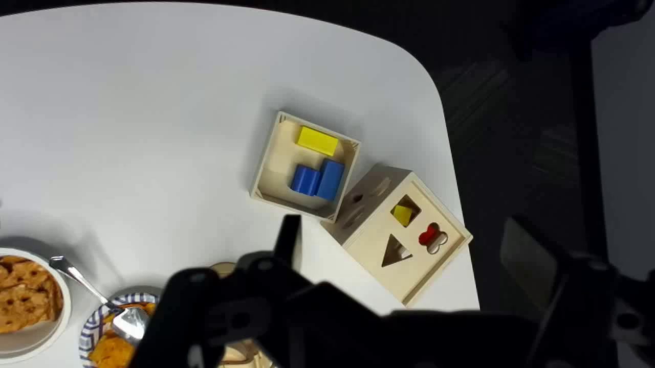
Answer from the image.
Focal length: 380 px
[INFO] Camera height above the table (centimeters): 59.9
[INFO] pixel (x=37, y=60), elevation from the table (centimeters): 0.0
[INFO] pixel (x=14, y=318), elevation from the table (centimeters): 4.0
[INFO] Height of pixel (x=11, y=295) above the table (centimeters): 4.2
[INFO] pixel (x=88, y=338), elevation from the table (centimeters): 5.0
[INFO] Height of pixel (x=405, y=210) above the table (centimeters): 7.8
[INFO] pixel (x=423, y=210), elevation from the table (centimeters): 9.3
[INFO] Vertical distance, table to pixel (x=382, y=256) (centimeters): 9.6
